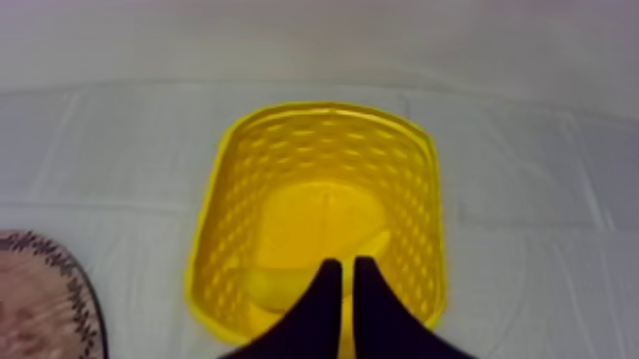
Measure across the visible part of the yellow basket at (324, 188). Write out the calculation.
True size ≈ 17.9 cm
Opposite edges: (202, 207), (444, 251)
Size in pixels = sqrt((444 - 202)^2 + (251 - 207)^2) = 246 px
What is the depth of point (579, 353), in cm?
35.8
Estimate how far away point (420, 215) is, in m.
0.348
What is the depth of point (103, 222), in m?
0.375
